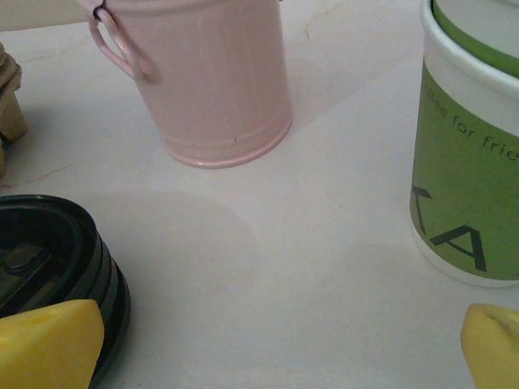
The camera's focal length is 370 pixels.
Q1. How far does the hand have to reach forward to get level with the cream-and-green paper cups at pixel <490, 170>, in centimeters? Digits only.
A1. 3.1

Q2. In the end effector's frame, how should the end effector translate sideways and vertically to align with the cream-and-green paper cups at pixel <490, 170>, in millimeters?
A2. right 61 / up 29

